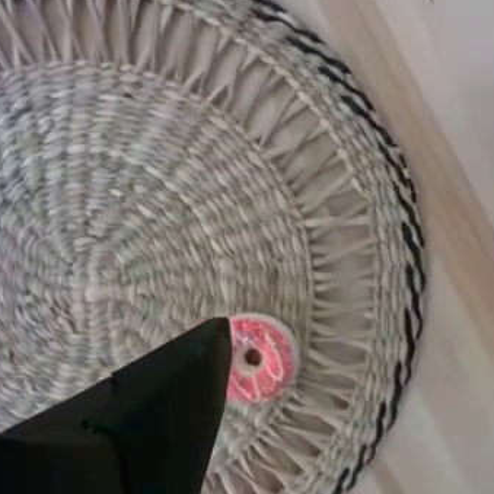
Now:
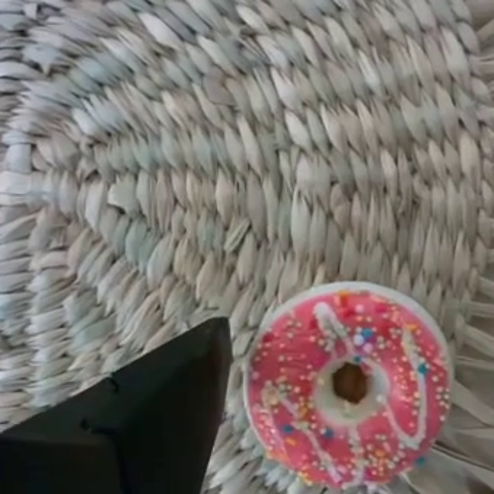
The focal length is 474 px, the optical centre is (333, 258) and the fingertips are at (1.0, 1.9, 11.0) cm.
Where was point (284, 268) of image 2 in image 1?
[222, 309]
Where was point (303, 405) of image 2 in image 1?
[231, 369]
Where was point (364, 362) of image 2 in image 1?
[255, 348]
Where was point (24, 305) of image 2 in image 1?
[108, 345]
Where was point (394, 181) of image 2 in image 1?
[264, 262]
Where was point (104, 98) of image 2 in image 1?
[127, 246]
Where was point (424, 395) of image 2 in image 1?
[279, 358]
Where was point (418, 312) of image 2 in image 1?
[274, 323]
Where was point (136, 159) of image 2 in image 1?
[146, 271]
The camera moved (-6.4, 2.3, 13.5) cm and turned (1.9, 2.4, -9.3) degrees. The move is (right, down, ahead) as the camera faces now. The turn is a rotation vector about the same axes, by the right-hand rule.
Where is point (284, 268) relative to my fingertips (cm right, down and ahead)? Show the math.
Match in image 1: (222, 309)
Lens distortion: small
With the camera's turn undone = (222, 309) rotated by (-1.9, -2.4, 9.3) degrees = (192, 305)
Shift in x = 192 - 284 = -92 px
Pixels from centre = 192 - 333 = -141 px
Depth = (focal length * move right - pixels from centre * move ahead) / shift = (474 * (-6.4) - (-141) * 13.5) / (-92) = (-3033.6 - (-1903.5)) / (-92) = -1130.1 / (-92) = 12.3 cm
Right of the camera = (x - centre x) * depth / focal length = (284 - 333) * 12.3 / 474 = -1.3 cm
Down from the camera = (y - centre y) * depth / focal length = (268 - 258) * 12.3 / 474 = 0.3 cm
Offset = (right, down, depth) - fingertips = (-1.3, 0.3, 12.3) - (1.0, 1.9, 11.0) = (-2.3, -1.6, 1.3) cm
Would the fingertips close on that exact spot? no
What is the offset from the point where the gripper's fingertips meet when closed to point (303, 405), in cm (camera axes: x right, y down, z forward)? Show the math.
Match in image 1: (231, 369)
Lens distortion: small
With the camera's turn undone = (231, 369) rotated by (-1.9, -2.4, 9.3) degrees = (191, 367)
Shift in x = 191 - 303 = -112 px
Pixels from centre = 191 - 333 = -142 px
Depth = (focal length * move right - pixels from centre * move ahead) / shift = (474 * (-6.4) - (-142) * 13.5) / (-112) = (-3033.6 - (-1917)) / (-112) = -1116.6 / (-112) = 10.0 cm
Right of the camera = (x - centre x) * depth / focal length = (303 - 333) * 10.0 / 474 = -0.6 cm
Down from the camera = (y - centre y) * depth / focal length = (405 - 258) * 10.0 / 474 = 3.1 cm
Offset = (right, down, depth) - fingertips = (-0.6, 3.1, 10.0) - (1.0, 1.9, 11.0) = (-1.6, 1.2, -1.0) cm
Would the fingertips close on that exact spot? yes
